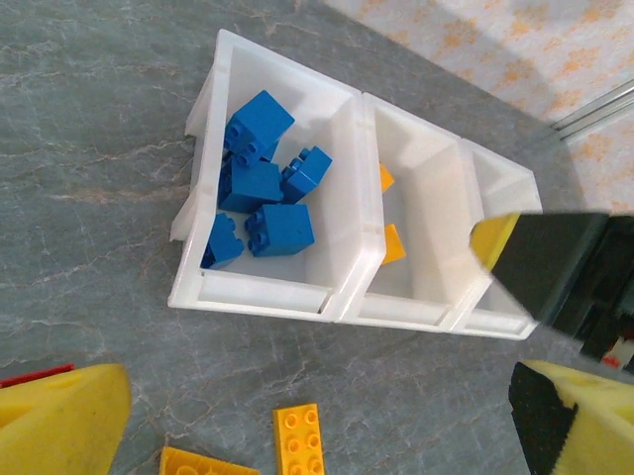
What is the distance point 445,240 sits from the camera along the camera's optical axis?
0.357 metres

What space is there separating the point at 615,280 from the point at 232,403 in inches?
9.00

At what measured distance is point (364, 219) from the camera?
0.893ft

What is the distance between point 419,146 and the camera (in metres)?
0.374

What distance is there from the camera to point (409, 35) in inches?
21.54

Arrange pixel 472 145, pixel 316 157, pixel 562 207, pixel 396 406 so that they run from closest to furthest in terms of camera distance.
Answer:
pixel 316 157 < pixel 396 406 < pixel 472 145 < pixel 562 207

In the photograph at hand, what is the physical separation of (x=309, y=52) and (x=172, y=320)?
317mm

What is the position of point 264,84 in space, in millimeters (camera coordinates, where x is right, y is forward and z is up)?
(-36, 288, 114)

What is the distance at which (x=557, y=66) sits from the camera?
62.3 centimetres

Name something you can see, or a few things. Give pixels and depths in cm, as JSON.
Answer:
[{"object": "blue bricks", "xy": [260, 182], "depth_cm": 29.1}]

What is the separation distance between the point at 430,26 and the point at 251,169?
41.1cm

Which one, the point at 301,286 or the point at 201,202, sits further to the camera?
the point at 301,286

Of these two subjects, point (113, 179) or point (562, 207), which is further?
point (562, 207)

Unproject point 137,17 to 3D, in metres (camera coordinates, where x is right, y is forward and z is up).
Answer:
(-0.146, 0.322, 0.185)

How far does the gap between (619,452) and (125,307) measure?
25.0cm

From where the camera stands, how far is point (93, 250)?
0.248 m

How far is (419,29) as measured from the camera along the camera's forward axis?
21.39 inches

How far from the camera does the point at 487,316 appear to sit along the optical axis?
36.0cm
